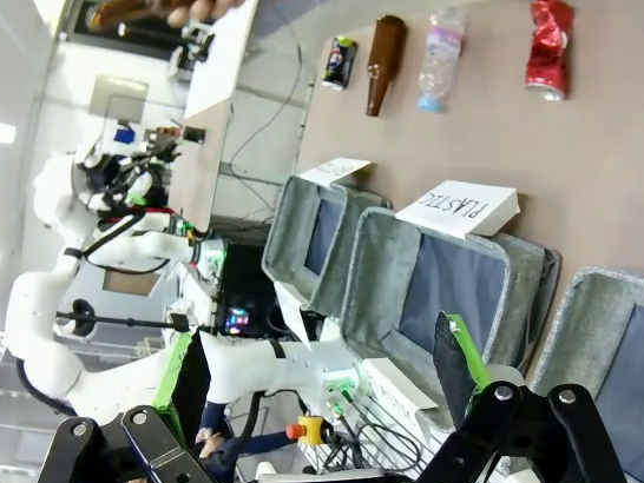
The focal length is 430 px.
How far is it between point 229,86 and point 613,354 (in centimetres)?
182.5

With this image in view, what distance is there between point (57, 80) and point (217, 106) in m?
4.786

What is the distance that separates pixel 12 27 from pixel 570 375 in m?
4.726

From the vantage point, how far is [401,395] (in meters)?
0.518

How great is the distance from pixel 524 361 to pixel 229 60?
6.226ft

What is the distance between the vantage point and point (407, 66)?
2.381 feet

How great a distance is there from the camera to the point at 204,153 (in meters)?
2.052

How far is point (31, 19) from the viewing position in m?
3.575

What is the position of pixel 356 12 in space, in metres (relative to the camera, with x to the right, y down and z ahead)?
(0.254, -1.576, 2.678)

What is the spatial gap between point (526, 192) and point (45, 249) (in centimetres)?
641.5

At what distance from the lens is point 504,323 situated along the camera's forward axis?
0.404 meters

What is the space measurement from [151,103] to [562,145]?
6333 mm

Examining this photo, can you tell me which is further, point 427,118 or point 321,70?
point 321,70

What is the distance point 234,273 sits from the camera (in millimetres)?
2001

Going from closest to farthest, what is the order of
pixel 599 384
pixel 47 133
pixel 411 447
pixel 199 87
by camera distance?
pixel 599 384 → pixel 411 447 → pixel 199 87 → pixel 47 133

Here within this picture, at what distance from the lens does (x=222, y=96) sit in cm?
191.3

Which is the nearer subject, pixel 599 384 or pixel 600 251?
pixel 599 384

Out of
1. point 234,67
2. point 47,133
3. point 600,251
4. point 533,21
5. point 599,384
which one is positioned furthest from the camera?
point 47,133

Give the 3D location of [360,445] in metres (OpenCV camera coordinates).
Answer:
(0.091, 0.465, 0.905)

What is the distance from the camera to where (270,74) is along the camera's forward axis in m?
3.385

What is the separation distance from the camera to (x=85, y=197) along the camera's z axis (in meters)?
0.865

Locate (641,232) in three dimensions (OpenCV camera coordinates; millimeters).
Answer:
(327, -8, 355)

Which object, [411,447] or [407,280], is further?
[411,447]
